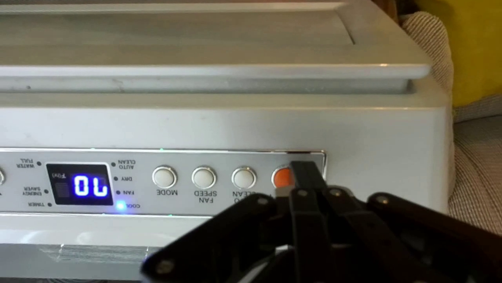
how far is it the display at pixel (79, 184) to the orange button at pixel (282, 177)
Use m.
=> 0.134 m.
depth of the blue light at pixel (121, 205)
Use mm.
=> 194 mm.
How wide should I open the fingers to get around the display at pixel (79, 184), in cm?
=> 4.0 cm.
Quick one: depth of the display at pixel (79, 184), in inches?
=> 7.5 in.
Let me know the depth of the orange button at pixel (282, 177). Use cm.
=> 18.3 cm.
